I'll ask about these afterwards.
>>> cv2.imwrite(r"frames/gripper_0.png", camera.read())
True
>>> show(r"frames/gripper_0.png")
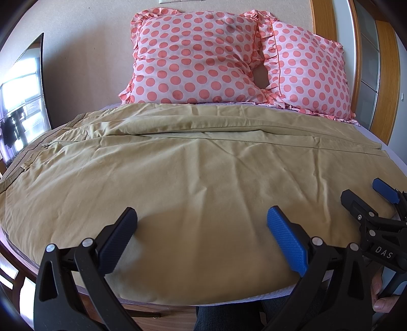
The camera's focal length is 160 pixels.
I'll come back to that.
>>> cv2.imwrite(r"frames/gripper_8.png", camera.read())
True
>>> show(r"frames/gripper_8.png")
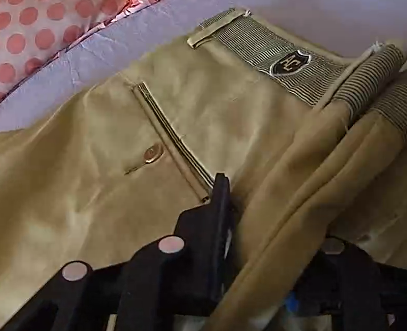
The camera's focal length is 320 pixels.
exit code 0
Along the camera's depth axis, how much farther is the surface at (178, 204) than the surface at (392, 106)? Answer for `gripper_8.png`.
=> ~2.0 inches.
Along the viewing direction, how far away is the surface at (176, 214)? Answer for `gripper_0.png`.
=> ~4.6 inches.
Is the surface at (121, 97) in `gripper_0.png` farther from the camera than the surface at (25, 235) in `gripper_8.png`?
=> Yes.
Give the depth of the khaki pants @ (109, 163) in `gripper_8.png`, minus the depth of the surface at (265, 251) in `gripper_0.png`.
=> 3.4 inches.
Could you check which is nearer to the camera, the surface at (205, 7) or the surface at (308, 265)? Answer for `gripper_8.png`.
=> The surface at (308, 265).
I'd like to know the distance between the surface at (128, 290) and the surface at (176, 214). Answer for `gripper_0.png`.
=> ~2.8 inches.
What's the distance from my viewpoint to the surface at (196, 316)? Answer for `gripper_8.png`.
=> ~3.2 inches.
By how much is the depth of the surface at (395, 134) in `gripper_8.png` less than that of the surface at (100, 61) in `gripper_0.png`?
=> 14.6 inches.
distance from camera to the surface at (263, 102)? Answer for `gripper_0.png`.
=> ~17.3 inches.
